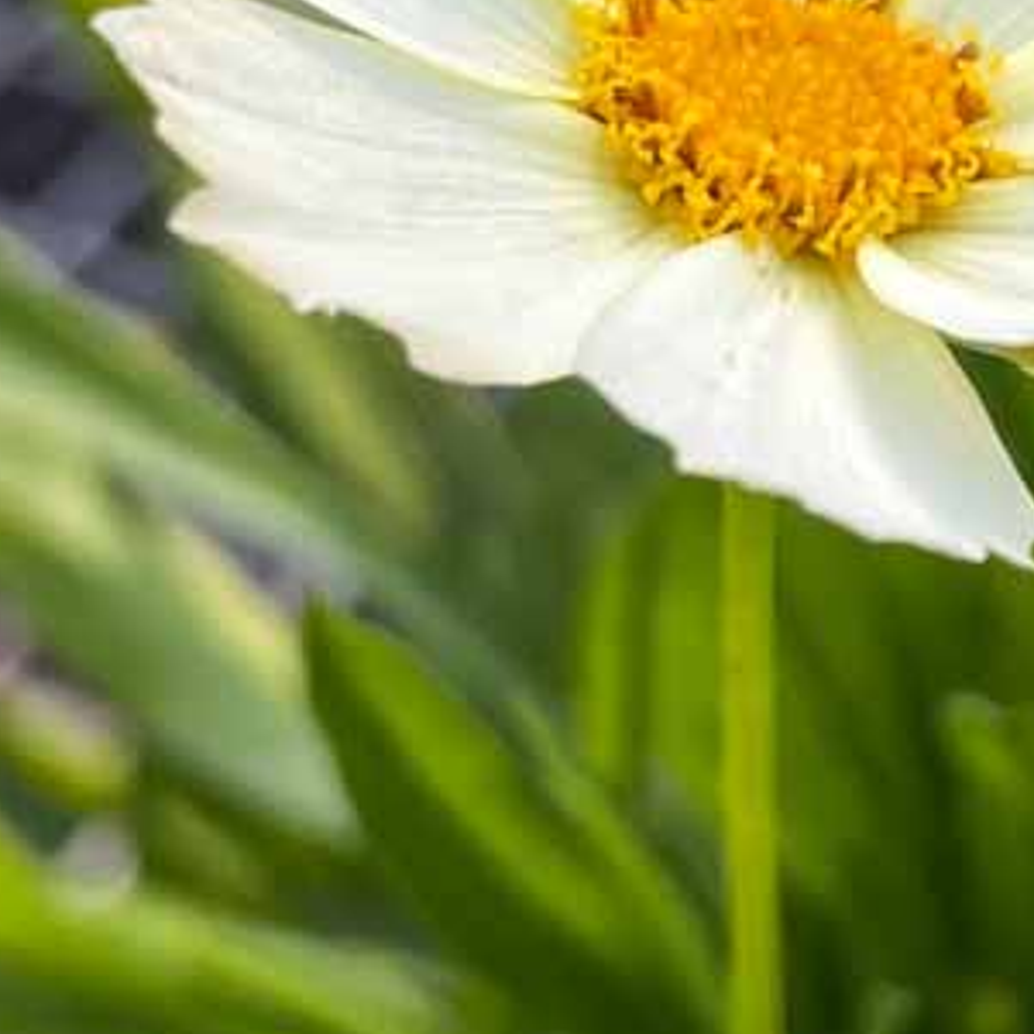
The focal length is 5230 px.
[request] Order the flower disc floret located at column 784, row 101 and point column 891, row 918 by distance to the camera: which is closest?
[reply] flower disc floret located at column 784, row 101
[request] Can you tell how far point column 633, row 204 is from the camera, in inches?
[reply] 7.0
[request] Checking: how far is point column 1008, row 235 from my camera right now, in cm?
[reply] 17.7
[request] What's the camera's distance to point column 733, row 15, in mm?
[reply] 185
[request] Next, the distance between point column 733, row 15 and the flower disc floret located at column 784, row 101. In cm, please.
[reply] 0.6
